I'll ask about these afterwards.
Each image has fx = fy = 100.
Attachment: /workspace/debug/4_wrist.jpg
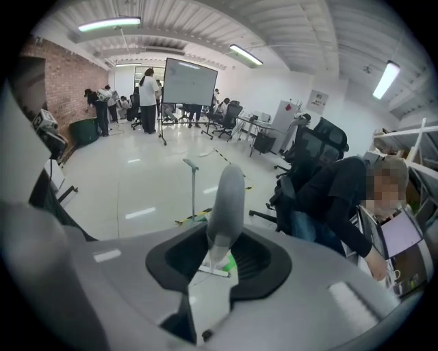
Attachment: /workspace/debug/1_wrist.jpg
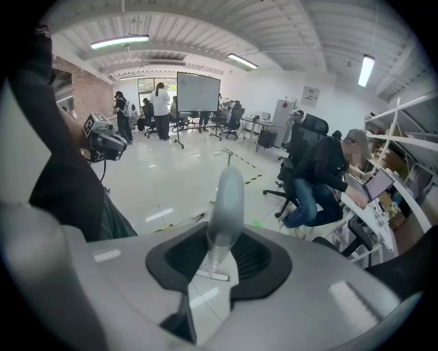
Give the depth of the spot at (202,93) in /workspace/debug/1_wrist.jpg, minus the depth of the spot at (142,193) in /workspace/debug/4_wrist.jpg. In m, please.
1.25
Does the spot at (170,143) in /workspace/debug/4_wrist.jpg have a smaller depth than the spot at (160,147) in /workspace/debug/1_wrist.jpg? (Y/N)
Y
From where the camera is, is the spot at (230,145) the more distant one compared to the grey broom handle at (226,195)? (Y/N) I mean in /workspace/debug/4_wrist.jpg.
Y
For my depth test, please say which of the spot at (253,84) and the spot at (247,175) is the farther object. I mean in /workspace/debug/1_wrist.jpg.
spot at (253,84)
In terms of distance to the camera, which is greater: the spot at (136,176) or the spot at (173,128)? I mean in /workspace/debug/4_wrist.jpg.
spot at (173,128)
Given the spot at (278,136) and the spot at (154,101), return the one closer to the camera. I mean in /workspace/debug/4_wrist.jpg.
spot at (154,101)
